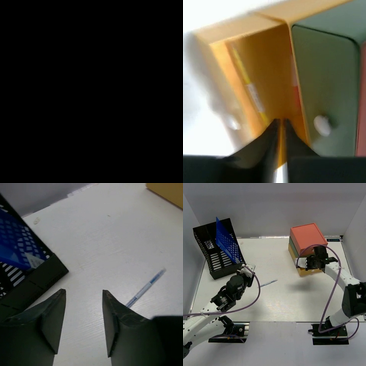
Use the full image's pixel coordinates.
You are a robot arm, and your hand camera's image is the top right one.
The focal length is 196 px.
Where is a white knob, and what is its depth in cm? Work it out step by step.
Pixel: (321, 124)
Edge pixels: (318, 115), (327, 136)
Apparent size = √((327 − 318)² + (136 − 115)²) = 23 px
Actual size ≈ 2.3 cm
Distance from the camera = focal length × actual size ÷ apparent size = 196 × 2.3 ÷ 23 = 19.6 cm
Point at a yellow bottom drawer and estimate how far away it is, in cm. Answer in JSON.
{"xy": [264, 69], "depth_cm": 25.3}
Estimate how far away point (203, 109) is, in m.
0.23
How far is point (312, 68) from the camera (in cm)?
16.4
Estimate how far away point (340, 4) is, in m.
0.18
